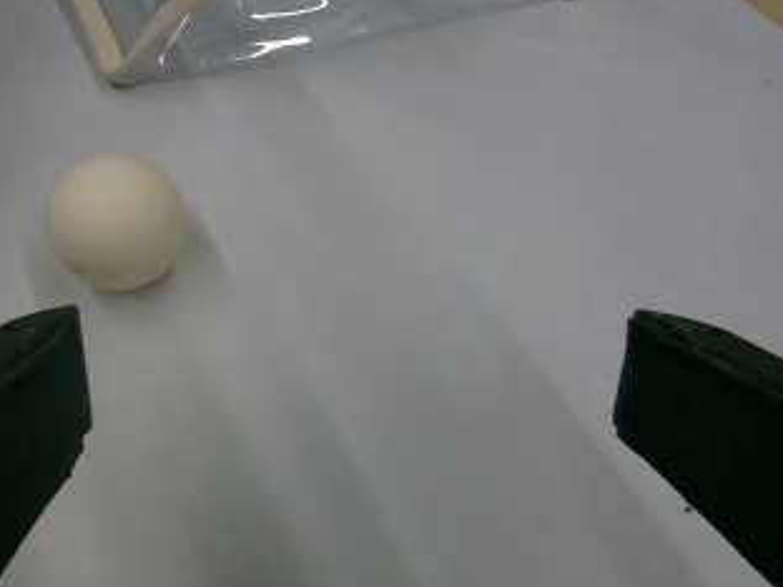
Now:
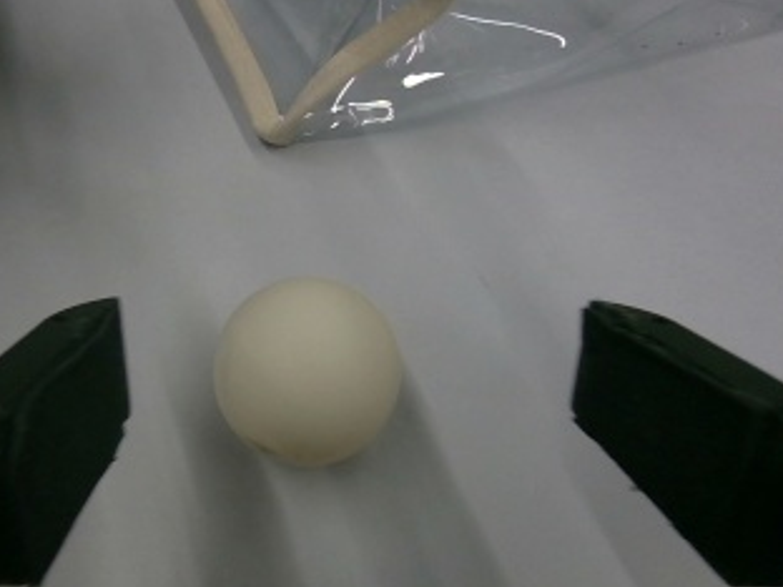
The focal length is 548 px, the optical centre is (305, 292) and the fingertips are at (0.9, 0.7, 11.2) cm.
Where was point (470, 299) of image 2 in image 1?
[265, 190]
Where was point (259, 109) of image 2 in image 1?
[106, 54]
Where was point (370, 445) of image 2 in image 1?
[172, 269]
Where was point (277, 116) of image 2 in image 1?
[120, 60]
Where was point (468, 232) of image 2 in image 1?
[268, 145]
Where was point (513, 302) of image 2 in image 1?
[297, 191]
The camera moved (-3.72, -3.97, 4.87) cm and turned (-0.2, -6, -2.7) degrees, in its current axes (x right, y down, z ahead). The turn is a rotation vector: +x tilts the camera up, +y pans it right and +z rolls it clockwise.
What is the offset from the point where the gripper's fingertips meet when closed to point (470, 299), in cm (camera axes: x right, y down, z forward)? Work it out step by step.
Same point in image 1: (265, 190)
Lens distortion: small
Corrected for the turn = (265, 190) rotated by (0.2, 6, 2.7) degrees = (327, 188)
Parallax in x = 327 − 470 = -143 px
Pixels from centre = 327 − 305 = 22 px
Depth = (focal length × move right − pixels from centre × move ahead) / parallax = (548 × (-3.72) − 22 × 4.87) / (-143) = (-2038.56 − 107.14) / (-143) = -2145.7 / (-143) = 15.0 cm
Right of the camera = (x − centre x) × depth / focal length = (470 − 305) × 15.0 / 548 = 4.5 cm
Down from the camera = (y − centre y) × depth / focal length = (299 − 292) × 15.0 / 548 = 0.2 cm
From the fingertips = (right, down, depth) − fingertips = (4.5, 0.2, 15.0) − (0.9, 0.7, 11.2) = (3.6, -0.5, 3.8) cm
Between the fingers? no
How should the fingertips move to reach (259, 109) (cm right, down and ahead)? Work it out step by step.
Same point in image 1: (106, 54)
Lens distortion: small
Corrected for the turn = (106, 54) rotated by (0.2, 6, 2.7) degrees = (180, 51)
Parallax in x = 180 − 259 = -79 px
Pixels from centre = 180 − 305 = -125 px
Depth = (focal length × move right − pixels from centre × move ahead) / parallax = (548 × (-3.72) − (-125) × 4.87) / (-79) = (-2038.56 − (-608.75)) / (-79) = -1429.81 / (-79) = 18.1 cm
Right of the camera = (x − centre x) × depth / focal length = (259 − 305) × 18.1 / 548 = -1.5 cm
Down from the camera = (y − centre y) × depth / focal length = (109 − 292) × 18.1 / 548 = -6.0 cm
From the fingertips = (right, down, depth) − fingertips = (-1.5, -6.0, 18.1) − (0.9, 0.7, 11.2) = (-2.4, -6.7, 6.9) cm
Between the fingers? no
